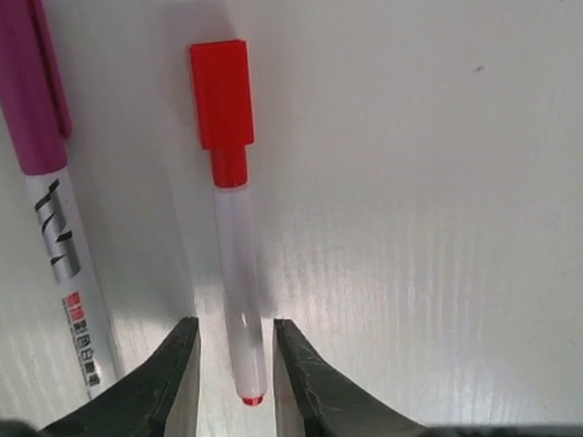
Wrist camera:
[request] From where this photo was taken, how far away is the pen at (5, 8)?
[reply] Around 10.5 cm.
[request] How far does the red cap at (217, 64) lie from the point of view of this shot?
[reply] Estimated at 11.5 cm.
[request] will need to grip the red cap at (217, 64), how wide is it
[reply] Just about 1.3 cm.
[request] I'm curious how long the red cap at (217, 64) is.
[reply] About 3.4 cm, I think.
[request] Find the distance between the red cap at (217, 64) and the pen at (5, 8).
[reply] Estimated: 4.5 cm.
